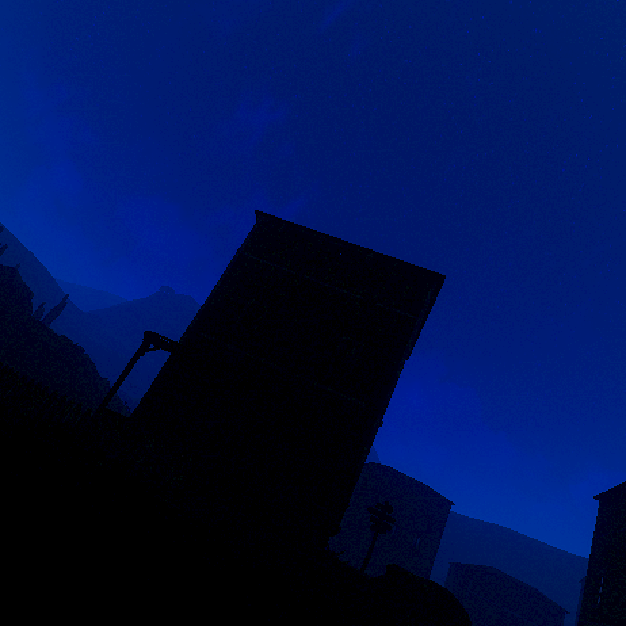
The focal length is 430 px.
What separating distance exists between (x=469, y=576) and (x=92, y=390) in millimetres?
36658

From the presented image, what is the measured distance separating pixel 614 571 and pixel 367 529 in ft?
73.2

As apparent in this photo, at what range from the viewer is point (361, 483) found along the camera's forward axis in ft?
135

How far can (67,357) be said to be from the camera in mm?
31251

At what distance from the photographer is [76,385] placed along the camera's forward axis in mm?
28942

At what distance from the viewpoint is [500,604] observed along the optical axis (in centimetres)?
3755

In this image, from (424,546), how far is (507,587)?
8.40 m

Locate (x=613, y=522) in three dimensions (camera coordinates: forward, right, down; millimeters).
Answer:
(20512, 14240, 10003)

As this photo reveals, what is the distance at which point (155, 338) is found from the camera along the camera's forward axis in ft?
46.7

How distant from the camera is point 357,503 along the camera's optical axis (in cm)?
3863

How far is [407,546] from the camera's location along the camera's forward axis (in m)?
37.6

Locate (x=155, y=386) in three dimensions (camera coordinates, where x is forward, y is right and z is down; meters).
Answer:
(15.59, -5.80, 2.74)

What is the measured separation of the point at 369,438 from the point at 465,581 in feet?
114

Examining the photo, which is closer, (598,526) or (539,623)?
(598,526)

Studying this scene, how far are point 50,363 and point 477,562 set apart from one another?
80219 millimetres

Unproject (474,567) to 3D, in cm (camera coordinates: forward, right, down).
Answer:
(3881, 1475, 2328)

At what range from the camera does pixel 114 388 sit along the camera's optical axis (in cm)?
1363

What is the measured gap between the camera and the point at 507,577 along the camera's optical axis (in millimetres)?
39360

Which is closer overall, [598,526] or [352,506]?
[598,526]

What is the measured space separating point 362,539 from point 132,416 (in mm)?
29698
